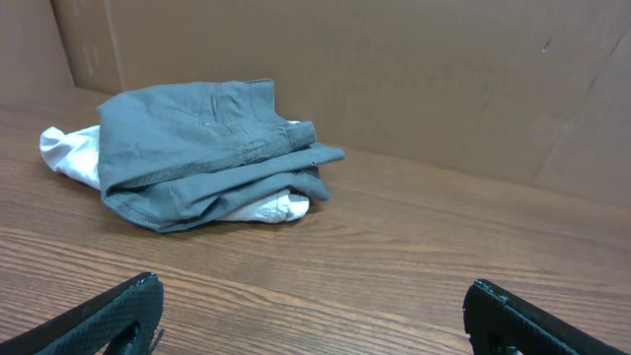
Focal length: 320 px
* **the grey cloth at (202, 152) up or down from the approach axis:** down
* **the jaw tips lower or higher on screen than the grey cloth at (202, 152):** lower
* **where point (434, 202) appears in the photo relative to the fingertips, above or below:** above
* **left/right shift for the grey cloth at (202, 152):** left by 13 centimeters
